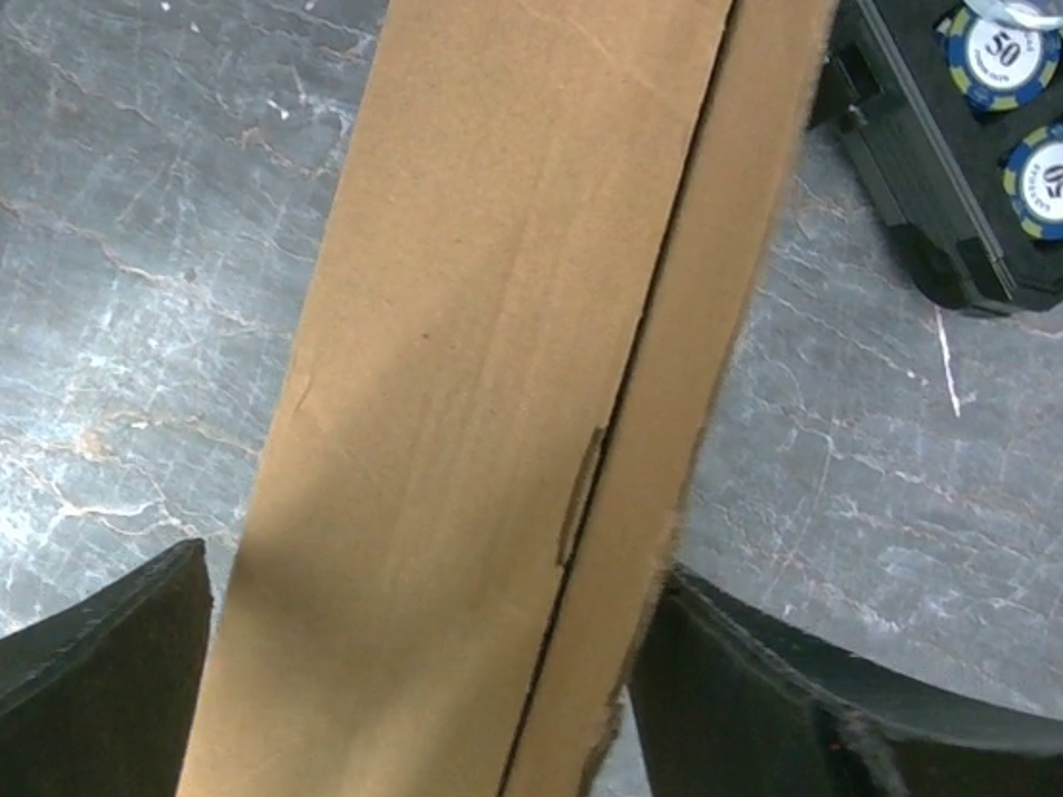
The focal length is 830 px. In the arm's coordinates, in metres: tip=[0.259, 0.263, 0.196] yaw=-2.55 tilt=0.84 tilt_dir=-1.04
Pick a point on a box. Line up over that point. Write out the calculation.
Box: pixel (577, 129)
Going straight down, the gripper lands at: (410, 555)
Error right in the image ≈ 0.024 m
Error up in the image ≈ 0.068 m
Image right, in the arm's axes = (cos(yaw), sin(yaw)) = (cos(-2.55), sin(-2.55)) = (-0.830, -0.558)
Image up, in the arm's axes = (-sin(yaw), cos(yaw)) = (0.558, -0.830)
Move = error right · image right + error up · image up = 0.024 · (-0.830, -0.558) + 0.068 · (0.558, -0.830) = (0.018, -0.070) m
New position = tip + move = (0.259, 0.263) + (0.018, -0.070) = (0.277, 0.193) m
Distance to move = √(0.018² + (-0.070)²) = 0.072 m
Lined up before moving (within 0.02 m)? 0.072 ≥ 0.02, so no
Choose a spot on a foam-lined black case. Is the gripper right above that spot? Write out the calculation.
Foam-lined black case: pixel (927, 148)
Going straight down, the gripper lands at: (410, 555)
Error right in the image ≈ 0.187 m
Error up in the image ≈ 0.119 m
Image right, in the arm's axes = (cos(yaw), sin(yaw)) = (cos(-2.55), sin(-2.55)) = (-0.830, -0.558)
Image up, in the arm's axes = (-sin(yaw), cos(yaw)) = (0.558, -0.830)
Move = error right · image right + error up · image up = 0.187 · (-0.830, -0.558) + 0.119 · (0.558, -0.830) = (-0.089, -0.203) m
New position = tip + move = (0.259, 0.263) + (-0.089, -0.203) = (0.170, 0.060) m
Distance to move = √((-0.089)² + (-0.203)²) = 0.222 m
Lined up (within 0.02 m)? 0.222 ≥ 0.02, so no
